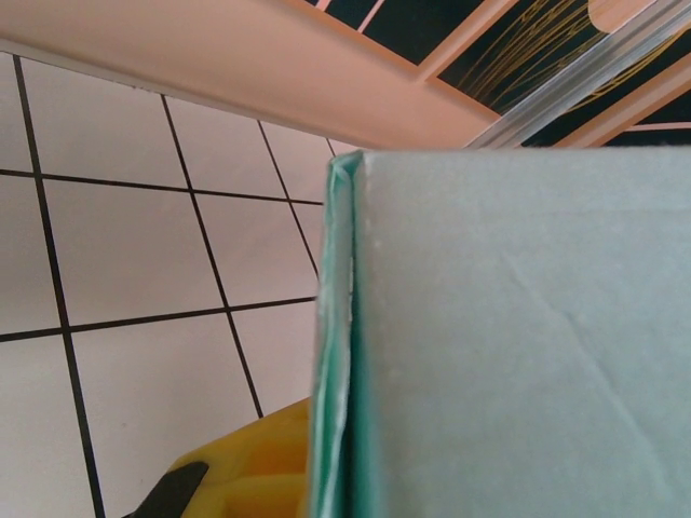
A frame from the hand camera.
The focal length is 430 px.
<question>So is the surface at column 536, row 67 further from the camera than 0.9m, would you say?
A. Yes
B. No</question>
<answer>B.</answer>
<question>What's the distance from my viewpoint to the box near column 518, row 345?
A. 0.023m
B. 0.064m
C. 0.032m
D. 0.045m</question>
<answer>B.</answer>
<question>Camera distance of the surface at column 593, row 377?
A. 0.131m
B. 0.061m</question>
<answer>B.</answer>
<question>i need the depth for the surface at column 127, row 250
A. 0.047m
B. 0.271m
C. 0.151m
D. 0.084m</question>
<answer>B.</answer>
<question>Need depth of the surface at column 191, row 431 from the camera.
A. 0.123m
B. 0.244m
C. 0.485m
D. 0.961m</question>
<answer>B.</answer>
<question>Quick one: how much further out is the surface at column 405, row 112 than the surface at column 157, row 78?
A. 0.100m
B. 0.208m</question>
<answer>B.</answer>
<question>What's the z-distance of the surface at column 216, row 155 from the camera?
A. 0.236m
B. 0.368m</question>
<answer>B.</answer>
